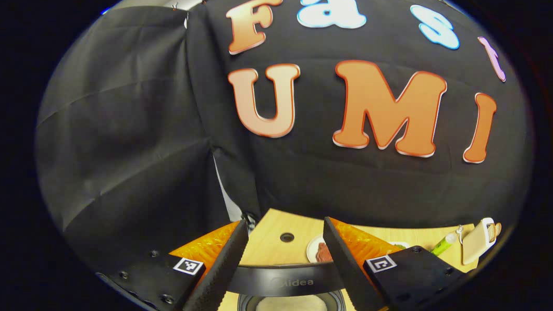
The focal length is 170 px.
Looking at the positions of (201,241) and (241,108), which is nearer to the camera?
(201,241)

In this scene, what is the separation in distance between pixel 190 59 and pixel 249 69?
396mm

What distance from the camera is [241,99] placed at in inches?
26.30

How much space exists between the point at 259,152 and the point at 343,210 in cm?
47.8

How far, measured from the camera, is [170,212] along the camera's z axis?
635 millimetres

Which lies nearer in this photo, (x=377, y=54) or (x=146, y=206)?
(x=377, y=54)

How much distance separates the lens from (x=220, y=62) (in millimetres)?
644

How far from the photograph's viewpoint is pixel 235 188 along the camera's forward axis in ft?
3.292

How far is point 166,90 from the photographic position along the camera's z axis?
1.935 ft

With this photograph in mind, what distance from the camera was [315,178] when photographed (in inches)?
25.33

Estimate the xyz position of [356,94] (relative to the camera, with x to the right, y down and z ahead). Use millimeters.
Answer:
(235, -202, 418)

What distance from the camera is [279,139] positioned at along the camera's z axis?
25.96 inches

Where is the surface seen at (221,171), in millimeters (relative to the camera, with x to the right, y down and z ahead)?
(-321, 106, 938)

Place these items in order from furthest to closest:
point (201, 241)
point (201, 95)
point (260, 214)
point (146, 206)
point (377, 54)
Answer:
1. point (260, 214)
2. point (201, 95)
3. point (146, 206)
4. point (377, 54)
5. point (201, 241)

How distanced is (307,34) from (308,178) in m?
0.622

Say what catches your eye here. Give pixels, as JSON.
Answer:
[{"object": "dark grey lid", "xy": [290, 285]}]

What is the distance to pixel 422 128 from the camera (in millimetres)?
347

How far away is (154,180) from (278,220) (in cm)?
57.1
